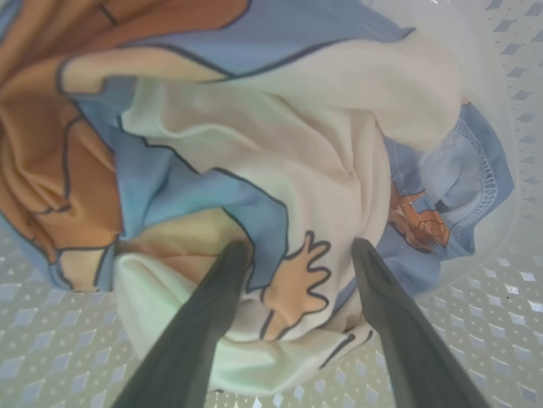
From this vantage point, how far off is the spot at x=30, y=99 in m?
Approximately 0.078 m.
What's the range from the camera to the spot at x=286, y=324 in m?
Somewhere near 0.092 m.
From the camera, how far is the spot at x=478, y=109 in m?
It's roughly 0.144 m from the lens.
